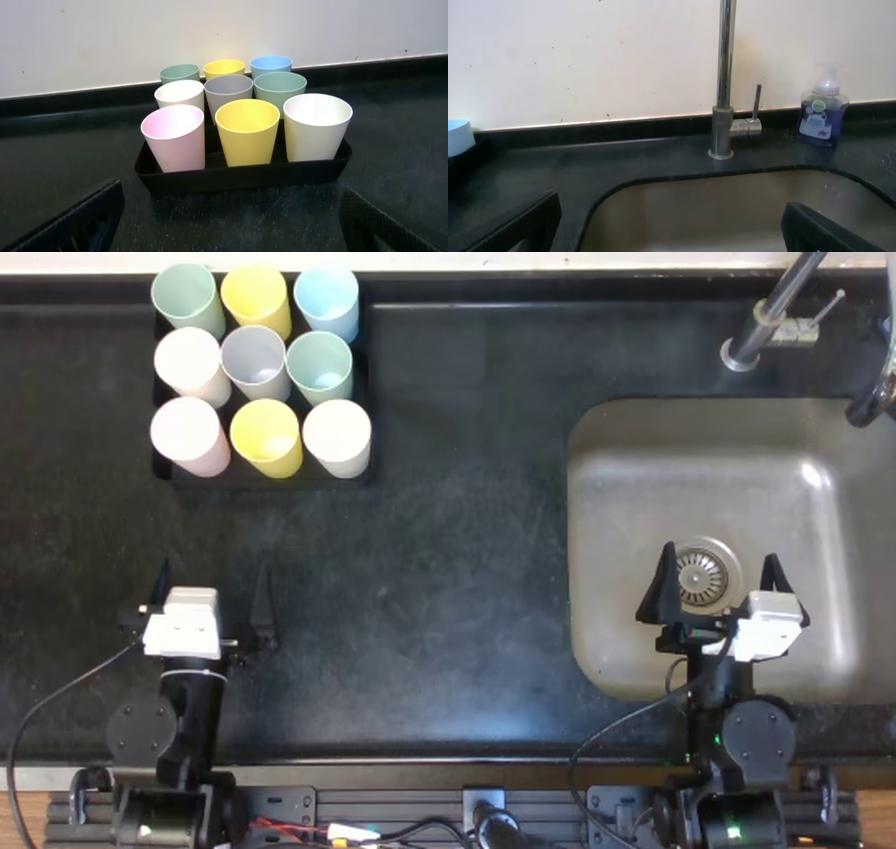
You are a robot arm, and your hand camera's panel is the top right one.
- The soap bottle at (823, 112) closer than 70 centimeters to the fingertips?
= yes
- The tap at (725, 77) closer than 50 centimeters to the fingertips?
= yes
